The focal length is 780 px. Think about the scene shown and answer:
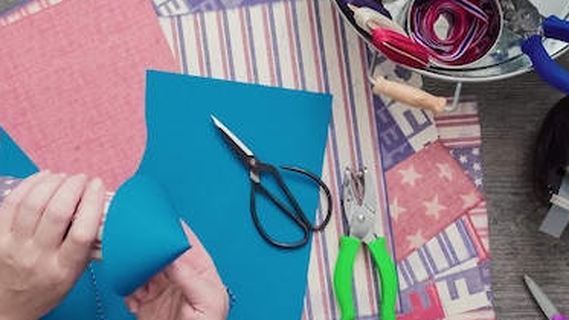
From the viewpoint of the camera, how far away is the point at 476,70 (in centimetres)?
74

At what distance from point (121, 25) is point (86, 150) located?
0.43 feet

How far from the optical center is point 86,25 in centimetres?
78

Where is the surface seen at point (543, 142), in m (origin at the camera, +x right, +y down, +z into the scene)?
(0.25, -0.02, 0.76)

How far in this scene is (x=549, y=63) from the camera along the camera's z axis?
2.21ft

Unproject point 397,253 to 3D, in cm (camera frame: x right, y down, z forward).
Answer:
(11, 9, 78)

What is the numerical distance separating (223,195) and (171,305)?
130 mm

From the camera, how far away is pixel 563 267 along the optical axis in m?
0.80

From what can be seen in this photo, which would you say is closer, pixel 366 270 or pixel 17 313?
pixel 17 313

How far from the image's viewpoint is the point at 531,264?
2.61 ft

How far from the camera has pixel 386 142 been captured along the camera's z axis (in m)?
0.79

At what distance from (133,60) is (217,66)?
0.09 metres

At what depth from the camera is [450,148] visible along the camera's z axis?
79 centimetres

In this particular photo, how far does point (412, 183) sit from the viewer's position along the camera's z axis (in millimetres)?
785

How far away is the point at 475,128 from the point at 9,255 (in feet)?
1.51

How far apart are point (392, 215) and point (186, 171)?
0.69 feet

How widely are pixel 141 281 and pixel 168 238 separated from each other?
0.04 m

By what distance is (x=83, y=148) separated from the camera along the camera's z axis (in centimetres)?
78

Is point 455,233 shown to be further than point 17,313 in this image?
Yes

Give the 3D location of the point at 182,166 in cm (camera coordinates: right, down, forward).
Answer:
(-10, 1, 78)
